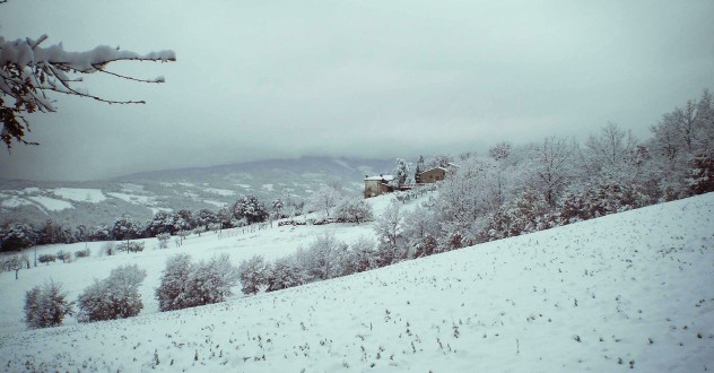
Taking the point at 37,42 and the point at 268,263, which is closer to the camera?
the point at 37,42

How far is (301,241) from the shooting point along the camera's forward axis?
67250 millimetres

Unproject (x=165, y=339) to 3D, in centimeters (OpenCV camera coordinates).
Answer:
(-898, 718, 1452)

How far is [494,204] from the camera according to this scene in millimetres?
48906

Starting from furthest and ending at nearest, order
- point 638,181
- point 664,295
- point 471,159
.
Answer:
point 471,159, point 638,181, point 664,295

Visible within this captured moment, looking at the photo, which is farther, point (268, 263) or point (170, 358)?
point (268, 263)

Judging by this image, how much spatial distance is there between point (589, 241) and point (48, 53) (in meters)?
25.1

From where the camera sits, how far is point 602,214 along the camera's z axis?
1439 inches

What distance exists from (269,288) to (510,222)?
111 ft

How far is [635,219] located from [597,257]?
30.8 feet

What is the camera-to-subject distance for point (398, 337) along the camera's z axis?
1166 cm

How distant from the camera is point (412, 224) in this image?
49.7 meters

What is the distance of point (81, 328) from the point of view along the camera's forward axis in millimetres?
25031

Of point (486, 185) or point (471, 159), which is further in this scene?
point (471, 159)

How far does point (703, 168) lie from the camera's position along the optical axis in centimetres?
3181

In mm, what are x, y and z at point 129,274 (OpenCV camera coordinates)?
(-29967, 11526, 40750)

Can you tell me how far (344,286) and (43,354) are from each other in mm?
15892

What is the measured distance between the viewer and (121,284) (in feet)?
128

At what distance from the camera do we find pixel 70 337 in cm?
1928

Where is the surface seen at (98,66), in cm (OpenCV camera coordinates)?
(-243, -113, 292)

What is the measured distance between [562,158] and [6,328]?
79.7 meters

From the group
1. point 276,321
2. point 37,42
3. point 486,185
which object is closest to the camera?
point 37,42

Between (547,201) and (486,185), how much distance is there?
9.69m
